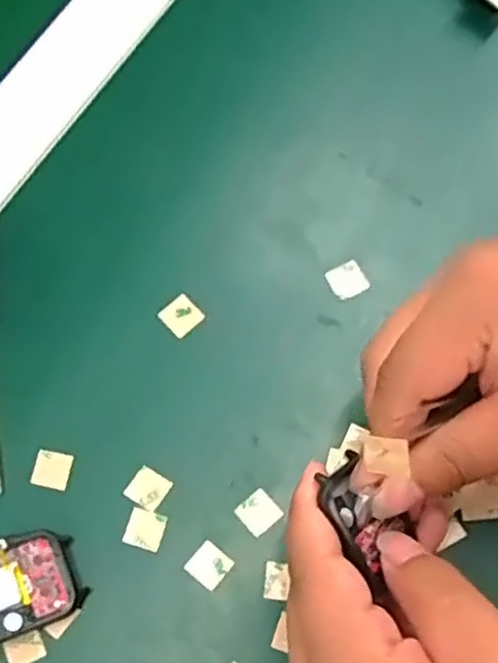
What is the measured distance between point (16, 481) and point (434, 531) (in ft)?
0.573

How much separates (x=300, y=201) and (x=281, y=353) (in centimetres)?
7.4

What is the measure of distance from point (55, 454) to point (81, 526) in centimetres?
3.4

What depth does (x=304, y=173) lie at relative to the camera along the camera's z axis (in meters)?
0.375

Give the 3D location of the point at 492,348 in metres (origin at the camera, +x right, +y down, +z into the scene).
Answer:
(0.078, 0.007, 0.247)

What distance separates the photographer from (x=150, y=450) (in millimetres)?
322

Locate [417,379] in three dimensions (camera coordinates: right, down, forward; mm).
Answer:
(57, 18, 258)

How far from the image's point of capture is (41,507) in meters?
0.312

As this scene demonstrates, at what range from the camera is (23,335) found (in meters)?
0.341

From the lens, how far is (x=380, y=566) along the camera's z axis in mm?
261

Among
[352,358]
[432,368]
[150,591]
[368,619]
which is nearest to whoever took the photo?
[368,619]

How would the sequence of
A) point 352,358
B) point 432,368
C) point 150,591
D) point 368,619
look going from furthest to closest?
point 352,358
point 150,591
point 432,368
point 368,619

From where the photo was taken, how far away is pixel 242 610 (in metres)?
0.295

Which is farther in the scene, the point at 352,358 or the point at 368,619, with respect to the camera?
the point at 352,358

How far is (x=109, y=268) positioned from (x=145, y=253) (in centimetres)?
1.8

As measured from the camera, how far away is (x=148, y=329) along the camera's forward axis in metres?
0.343

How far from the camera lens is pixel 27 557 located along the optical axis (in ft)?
0.975

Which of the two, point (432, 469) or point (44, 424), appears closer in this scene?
point (432, 469)

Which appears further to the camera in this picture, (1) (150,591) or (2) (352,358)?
(2) (352,358)

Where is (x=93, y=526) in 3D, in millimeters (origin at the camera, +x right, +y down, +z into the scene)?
(-66, 83, 310)

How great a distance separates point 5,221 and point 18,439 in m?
0.101

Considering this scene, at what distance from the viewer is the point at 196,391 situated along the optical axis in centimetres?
33.2

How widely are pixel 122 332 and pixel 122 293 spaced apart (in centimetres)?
1.8
